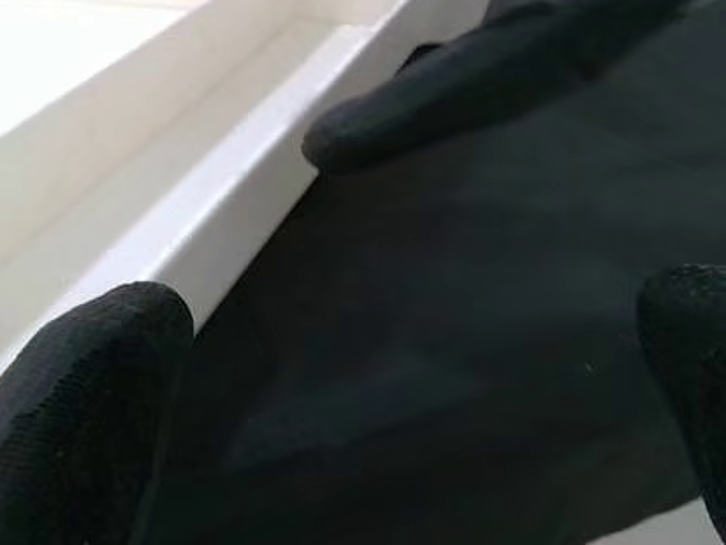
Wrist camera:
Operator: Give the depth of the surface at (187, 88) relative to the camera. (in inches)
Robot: 9.3
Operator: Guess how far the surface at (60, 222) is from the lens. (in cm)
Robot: 19.4
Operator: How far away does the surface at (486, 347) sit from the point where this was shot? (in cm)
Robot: 20.6
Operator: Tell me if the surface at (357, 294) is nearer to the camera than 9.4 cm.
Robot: No.
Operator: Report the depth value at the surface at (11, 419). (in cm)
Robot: 6.7
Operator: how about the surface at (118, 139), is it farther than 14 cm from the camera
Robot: Yes.
